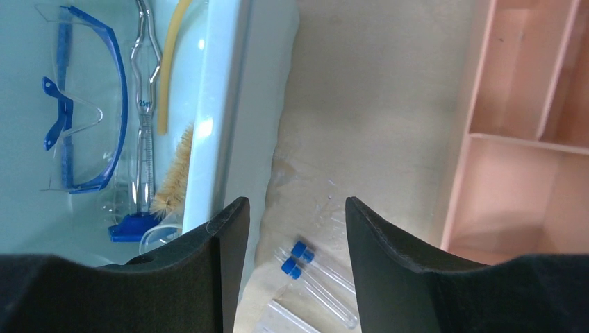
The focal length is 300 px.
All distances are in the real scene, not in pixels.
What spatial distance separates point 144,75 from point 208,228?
0.739ft

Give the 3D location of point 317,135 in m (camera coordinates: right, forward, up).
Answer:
(0.014, 0.246, 0.029)

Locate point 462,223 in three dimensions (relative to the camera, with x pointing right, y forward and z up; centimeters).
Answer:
(10.9, 20.1, -3.5)

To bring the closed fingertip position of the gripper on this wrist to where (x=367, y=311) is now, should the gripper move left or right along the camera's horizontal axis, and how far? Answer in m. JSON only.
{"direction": "right", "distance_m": 0.024}

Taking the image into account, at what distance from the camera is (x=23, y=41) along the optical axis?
21.6 centimetres

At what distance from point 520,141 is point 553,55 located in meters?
0.045

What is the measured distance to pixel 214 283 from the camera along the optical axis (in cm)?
8.9

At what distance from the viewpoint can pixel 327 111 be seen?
240 millimetres

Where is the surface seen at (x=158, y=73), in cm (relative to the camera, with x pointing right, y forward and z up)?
(-12.8, 26.9, 8.8)

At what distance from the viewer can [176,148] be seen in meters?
0.280

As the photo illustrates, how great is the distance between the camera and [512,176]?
0.191 m

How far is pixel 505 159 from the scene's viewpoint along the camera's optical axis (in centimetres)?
19.0

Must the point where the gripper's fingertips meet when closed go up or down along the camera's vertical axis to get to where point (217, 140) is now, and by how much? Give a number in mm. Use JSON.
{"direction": "up", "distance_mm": 27}

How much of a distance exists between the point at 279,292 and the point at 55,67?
0.269m

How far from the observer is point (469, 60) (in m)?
0.195

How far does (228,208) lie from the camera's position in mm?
123

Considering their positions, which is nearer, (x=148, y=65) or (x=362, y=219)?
(x=362, y=219)

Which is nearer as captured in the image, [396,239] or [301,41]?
[396,239]

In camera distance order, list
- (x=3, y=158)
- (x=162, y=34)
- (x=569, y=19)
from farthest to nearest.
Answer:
(x=162, y=34), (x=3, y=158), (x=569, y=19)

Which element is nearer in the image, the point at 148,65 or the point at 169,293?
the point at 169,293

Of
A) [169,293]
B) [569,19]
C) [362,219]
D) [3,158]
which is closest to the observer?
[169,293]

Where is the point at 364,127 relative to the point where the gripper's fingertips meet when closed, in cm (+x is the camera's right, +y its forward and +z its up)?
(5.2, 8.6, 4.9)

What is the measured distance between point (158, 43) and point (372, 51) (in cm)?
18.6

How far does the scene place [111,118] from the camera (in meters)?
0.271

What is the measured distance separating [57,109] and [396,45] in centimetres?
27.5

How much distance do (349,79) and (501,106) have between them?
10.5 cm

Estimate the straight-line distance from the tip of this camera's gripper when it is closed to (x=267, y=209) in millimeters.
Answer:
126
